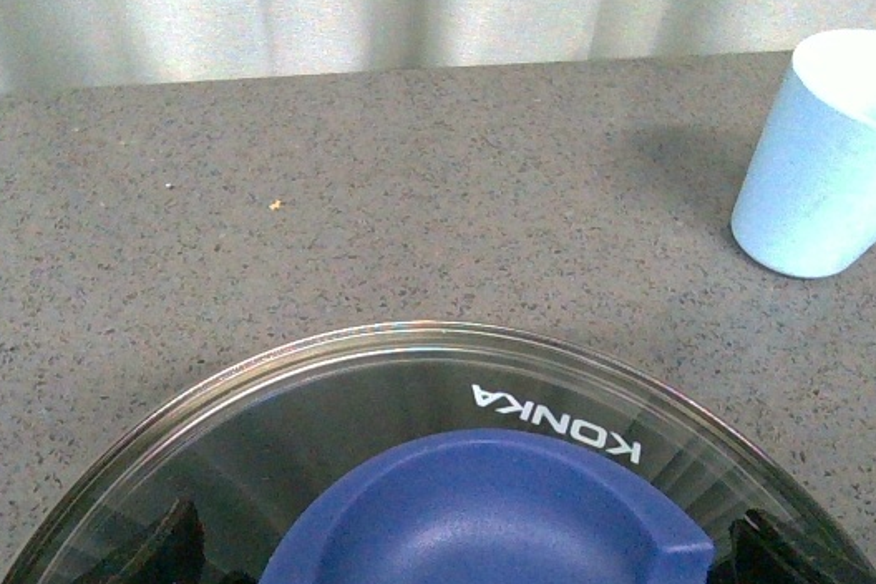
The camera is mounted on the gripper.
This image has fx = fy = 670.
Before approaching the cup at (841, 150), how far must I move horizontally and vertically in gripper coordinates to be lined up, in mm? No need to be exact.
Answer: The gripper should go 158 mm right and 24 mm up.
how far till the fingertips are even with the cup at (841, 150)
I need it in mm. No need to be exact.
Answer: Close to 181 mm.
